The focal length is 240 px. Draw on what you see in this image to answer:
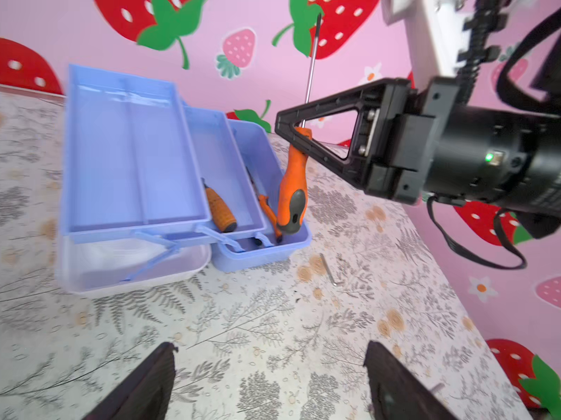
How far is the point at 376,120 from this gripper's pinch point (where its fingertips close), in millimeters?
143

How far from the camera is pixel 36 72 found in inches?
15.76

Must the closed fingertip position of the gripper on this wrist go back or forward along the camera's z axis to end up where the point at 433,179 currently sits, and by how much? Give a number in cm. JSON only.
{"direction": "forward", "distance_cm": 7.0}

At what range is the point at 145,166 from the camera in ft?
0.91

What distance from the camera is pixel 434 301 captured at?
0.54 m

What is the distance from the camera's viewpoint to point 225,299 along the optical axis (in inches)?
13.47

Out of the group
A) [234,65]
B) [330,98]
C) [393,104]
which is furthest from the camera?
[234,65]

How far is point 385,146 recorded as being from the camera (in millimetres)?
160

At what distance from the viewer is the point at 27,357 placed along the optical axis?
225mm

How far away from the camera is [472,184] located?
6.21 inches

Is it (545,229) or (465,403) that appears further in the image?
(465,403)

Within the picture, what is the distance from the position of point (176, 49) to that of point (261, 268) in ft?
1.34

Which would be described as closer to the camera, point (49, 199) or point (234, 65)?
point (49, 199)

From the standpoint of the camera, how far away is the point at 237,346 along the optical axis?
0.32m

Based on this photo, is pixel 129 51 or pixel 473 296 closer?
pixel 129 51

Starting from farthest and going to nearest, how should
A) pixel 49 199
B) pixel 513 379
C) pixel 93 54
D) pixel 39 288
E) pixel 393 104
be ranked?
pixel 513 379, pixel 93 54, pixel 49 199, pixel 39 288, pixel 393 104

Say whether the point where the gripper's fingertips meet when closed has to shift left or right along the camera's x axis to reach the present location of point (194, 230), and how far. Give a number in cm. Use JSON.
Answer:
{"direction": "left", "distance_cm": 9.0}

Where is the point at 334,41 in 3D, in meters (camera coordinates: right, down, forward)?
(0.115, -0.340, 0.529)

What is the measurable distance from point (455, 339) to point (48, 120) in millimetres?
858

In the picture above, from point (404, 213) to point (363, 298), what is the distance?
0.34 meters

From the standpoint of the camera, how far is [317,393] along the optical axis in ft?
1.07

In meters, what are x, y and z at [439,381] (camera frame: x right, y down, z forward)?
(0.289, 0.292, 0.426)

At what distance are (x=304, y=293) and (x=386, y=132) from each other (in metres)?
0.31

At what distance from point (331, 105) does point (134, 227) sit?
0.20 m

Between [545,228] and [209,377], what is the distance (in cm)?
35.0

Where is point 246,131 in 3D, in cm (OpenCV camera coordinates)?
(-7.2, -15.0, 49.2)

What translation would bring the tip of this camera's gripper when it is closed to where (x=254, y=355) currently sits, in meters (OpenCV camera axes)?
(-0.032, 0.134, 0.226)
